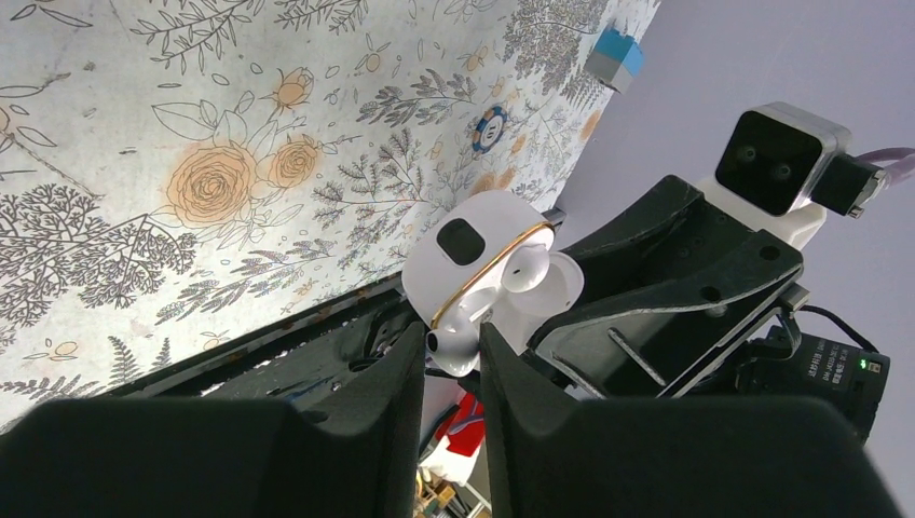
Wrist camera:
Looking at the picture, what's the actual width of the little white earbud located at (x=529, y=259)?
~0.6 inches
